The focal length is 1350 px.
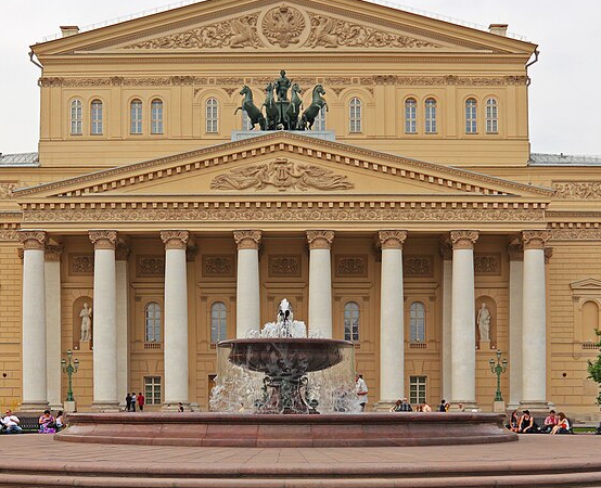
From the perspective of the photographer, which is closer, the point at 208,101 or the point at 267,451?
the point at 267,451

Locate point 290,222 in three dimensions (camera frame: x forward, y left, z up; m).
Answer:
(59.34, 0.45, 0.93)

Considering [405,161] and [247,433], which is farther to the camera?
[405,161]

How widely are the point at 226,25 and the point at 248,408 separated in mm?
35585

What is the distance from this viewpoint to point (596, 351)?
214 feet

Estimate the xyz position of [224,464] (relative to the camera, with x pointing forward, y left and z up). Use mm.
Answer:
(20939, 1187, -3425)

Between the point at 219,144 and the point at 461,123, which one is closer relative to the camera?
the point at 219,144

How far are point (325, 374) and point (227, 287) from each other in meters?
27.7

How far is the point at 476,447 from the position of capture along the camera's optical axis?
26.5 metres

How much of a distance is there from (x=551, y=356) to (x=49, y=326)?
78.8 ft

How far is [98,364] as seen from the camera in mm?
59539

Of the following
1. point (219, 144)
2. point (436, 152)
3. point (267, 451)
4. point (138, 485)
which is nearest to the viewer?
point (138, 485)

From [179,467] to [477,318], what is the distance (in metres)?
45.2

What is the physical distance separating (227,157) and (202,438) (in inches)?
1331

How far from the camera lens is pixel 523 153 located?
6841 cm

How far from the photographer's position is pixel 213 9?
68.2 meters

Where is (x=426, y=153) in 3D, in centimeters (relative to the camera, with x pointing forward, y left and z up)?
(6861, -645, 462)

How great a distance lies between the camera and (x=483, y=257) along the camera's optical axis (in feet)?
212

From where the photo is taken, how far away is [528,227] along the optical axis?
5919 cm

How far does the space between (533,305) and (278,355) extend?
101 ft

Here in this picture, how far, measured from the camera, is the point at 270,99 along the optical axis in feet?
206

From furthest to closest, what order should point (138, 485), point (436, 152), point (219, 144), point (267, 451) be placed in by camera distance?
point (436, 152) > point (219, 144) > point (267, 451) > point (138, 485)

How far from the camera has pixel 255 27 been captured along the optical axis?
68829mm
